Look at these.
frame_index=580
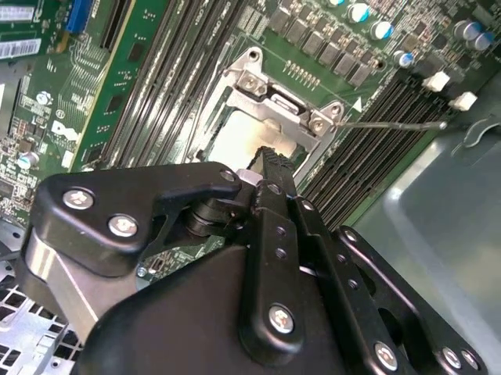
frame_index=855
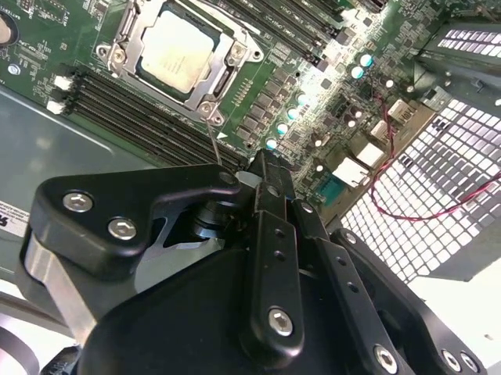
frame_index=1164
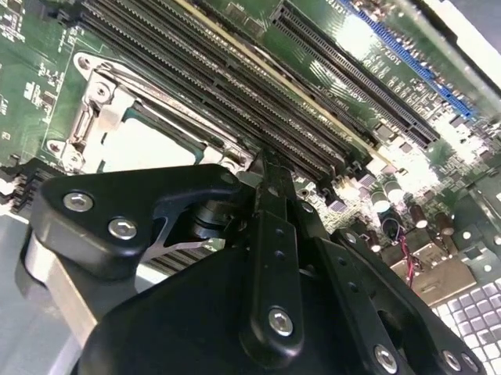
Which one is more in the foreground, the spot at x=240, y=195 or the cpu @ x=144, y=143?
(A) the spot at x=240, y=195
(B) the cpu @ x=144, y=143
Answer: A
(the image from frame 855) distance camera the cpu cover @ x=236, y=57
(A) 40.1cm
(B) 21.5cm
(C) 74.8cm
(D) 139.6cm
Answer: B
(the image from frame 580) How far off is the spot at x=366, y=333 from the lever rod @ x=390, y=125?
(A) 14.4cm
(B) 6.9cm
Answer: A
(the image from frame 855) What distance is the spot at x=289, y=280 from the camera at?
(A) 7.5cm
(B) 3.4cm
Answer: A
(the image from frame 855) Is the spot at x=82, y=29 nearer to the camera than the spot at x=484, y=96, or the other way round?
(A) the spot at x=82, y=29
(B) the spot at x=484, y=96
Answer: B
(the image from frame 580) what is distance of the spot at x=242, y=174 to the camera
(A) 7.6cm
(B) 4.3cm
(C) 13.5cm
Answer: C
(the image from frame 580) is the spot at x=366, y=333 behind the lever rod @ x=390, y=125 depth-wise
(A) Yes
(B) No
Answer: B
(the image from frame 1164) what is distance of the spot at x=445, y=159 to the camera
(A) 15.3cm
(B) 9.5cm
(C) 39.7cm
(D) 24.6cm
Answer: A
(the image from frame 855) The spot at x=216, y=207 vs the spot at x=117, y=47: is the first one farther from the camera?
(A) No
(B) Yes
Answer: A
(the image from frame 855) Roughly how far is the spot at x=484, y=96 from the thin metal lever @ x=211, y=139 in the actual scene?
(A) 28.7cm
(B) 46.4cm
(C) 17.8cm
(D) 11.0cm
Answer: C
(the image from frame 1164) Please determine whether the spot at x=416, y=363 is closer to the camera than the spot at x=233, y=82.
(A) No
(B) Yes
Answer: B
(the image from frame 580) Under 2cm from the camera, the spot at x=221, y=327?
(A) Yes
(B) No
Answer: B
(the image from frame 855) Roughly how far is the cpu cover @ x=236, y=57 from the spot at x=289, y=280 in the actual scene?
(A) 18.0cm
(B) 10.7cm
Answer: A
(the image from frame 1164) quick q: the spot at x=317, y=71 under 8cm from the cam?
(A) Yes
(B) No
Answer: B
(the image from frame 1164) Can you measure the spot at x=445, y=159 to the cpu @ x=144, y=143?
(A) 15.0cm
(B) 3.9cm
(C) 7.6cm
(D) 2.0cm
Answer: A
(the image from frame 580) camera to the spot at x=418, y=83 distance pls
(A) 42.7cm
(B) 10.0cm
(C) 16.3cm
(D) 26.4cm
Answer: C
